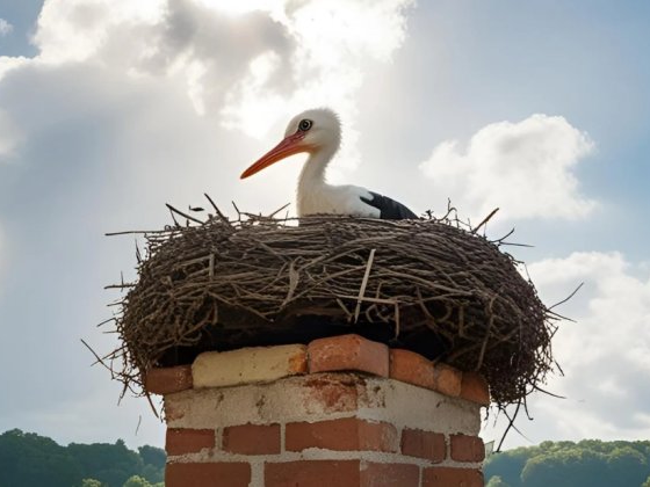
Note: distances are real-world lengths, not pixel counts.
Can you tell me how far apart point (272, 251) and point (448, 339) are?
705 mm

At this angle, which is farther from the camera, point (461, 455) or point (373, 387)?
point (461, 455)

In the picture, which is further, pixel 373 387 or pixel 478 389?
pixel 478 389

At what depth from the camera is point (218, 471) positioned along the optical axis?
274 centimetres

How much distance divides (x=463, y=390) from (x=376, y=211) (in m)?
1.05

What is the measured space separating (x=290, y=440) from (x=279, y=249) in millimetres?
612

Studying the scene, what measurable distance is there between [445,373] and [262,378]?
689mm

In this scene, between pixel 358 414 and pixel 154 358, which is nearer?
pixel 358 414

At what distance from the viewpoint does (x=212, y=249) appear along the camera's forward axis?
276 centimetres

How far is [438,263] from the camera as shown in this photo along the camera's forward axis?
279 cm

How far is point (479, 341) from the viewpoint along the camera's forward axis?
2.90m

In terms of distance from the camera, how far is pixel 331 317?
8.80 feet

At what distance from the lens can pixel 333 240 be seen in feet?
9.04

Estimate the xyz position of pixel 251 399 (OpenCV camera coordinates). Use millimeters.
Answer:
(-241, 510, 2734)

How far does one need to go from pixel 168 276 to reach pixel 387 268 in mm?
730

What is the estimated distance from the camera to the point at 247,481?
2659mm

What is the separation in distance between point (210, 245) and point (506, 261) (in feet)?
3.68

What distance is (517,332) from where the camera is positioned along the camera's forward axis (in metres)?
2.98

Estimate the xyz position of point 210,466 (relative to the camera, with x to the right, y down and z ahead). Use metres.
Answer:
(-0.38, 0.74, 2.76)

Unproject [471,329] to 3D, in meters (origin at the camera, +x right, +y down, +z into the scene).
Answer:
(0.50, 0.30, 2.88)

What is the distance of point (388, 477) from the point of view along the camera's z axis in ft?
8.46
